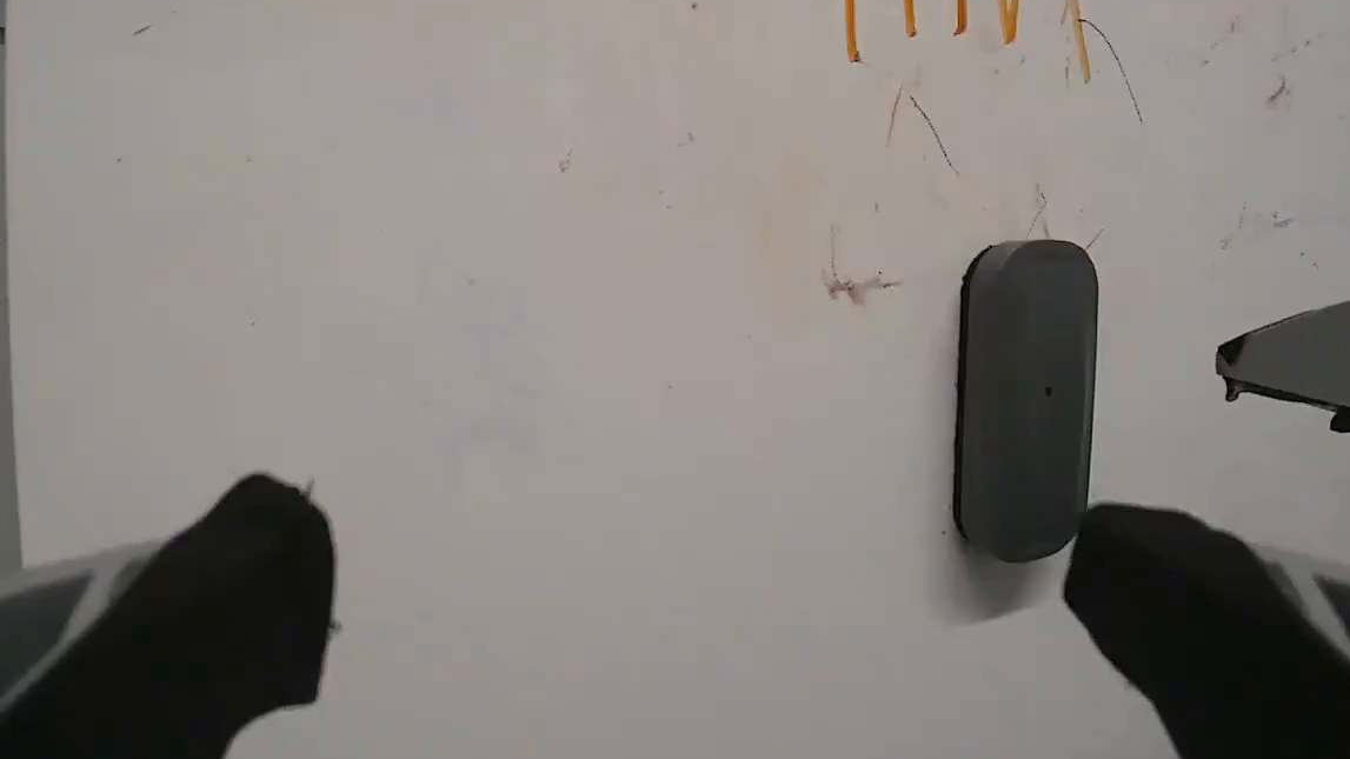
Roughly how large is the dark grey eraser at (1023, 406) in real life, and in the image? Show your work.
Real size ≈ 12.5 cm
Edges: (1017, 561), (1031, 240)
Size in the image = √((1031 − 1017)² + (561 − 240)²) = 321 px
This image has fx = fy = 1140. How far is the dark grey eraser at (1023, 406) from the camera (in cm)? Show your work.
Depth = focal length × real size / size in the image = 1140 × 12.5 / 321 = 44.4 cm
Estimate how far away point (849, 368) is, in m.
0.42
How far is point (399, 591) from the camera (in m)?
0.34
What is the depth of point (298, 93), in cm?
31.2
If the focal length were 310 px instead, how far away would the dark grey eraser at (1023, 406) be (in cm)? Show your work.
Depth = focal length × real size / size in the image = 310 × 12.5 / 321 = 12.1 cm
